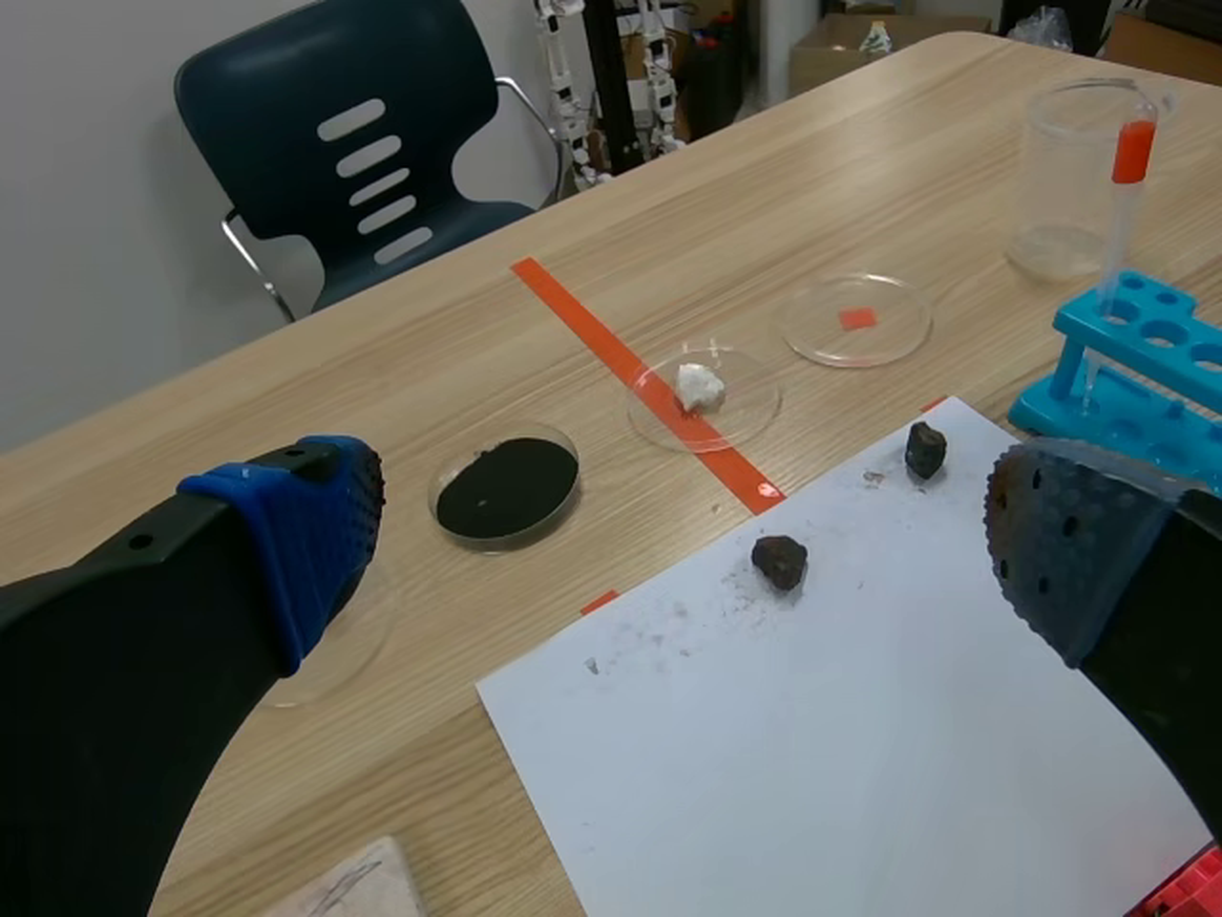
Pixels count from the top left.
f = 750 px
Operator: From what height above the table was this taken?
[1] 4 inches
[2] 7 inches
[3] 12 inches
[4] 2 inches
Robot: [3] 12 inches
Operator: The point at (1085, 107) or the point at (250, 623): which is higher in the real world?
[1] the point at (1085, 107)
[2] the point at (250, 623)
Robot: [2] the point at (250, 623)
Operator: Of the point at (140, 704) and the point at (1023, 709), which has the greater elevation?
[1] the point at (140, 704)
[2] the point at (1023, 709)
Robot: [1] the point at (140, 704)
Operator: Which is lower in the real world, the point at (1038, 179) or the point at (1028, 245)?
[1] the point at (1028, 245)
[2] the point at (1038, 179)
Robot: [1] the point at (1028, 245)
